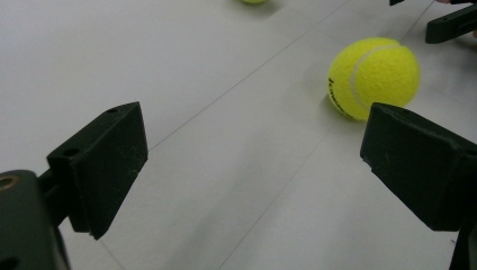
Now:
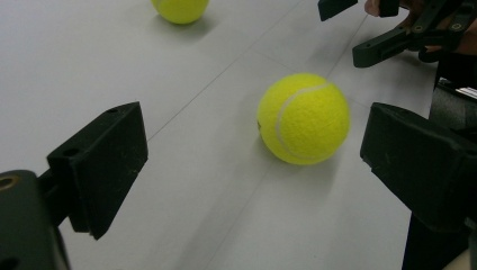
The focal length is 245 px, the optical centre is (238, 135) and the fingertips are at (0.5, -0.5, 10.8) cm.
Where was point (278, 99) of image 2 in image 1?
[354, 55]
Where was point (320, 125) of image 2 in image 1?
[393, 77]
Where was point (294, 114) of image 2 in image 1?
[370, 66]
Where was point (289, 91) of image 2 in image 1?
[365, 49]
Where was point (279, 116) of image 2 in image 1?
[355, 69]
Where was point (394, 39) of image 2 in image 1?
[471, 13]
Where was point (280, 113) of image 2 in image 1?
[356, 66]
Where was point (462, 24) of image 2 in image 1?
out of view
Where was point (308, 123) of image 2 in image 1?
[383, 74]
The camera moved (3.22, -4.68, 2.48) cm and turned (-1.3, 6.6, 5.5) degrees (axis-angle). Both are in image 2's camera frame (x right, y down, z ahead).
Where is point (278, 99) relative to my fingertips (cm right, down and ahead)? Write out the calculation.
In image 1: (354, 55)
Lens distortion: small
Corrected for the turn = (354, 55) rotated by (1.3, -6.6, -5.5) degrees = (314, 43)
Shift in y = 43 − 99 = -56 px
Pixels from centre = 43 − 135 = -92 px
Depth = (focal length × move down − pixels from centre × move ahead) / shift = (245 × (-4.68) − (-92) × 2.48) / (-56) = (-1146.6 − (-228.16)) / (-56) = -918.44 / (-56) = 16.4 cm
Right of the camera = (x − centre x) × depth / focal length = (278 − 238) × 16.4 / 245 = 2.7 cm
Down from the camera = (y − centre y) × depth / focal length = (99 − 135) × 16.4 / 245 = -2.4 cm
From the fingertips = (right, down, depth) − fingertips = (2.7, -2.4, 16.4) − (0.5, -0.5, 10.8) = (2.2, -1.9, 5.6) cm
If I closed now, would that point be between the fingertips? no
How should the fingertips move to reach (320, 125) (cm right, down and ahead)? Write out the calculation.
In image 1: (393, 77)
Lens distortion: small
Corrected for the turn = (393, 77) rotated by (1.3, -6.6, -5.5) degrees = (351, 62)
Shift in y = 62 − 125 = -63 px
Pixels from centre = 62 − 135 = -73 px
Depth = (focal length × move down − pixels from centre × move ahead) / shift = (245 × (-4.68) − (-73) × 2.48) / (-63) = (-1146.6 − (-181.04)) / (-63) = -965.56 / (-63) = 15.3 cm
Right of the camera = (x − centre x) × depth / focal length = (320 − 238) × 15.3 / 245 = 5.1 cm
Down from the camera = (y − centre y) × depth / focal length = (125 − 135) × 15.3 / 245 = -0.6 cm
From the fingertips = (right, down, depth) − fingertips = (5.1, -0.6, 15.3) − (0.5, -0.5, 10.8) = (4.6, -0.1, 4.5) cm
If I closed now, would that point be between the fingertips? no
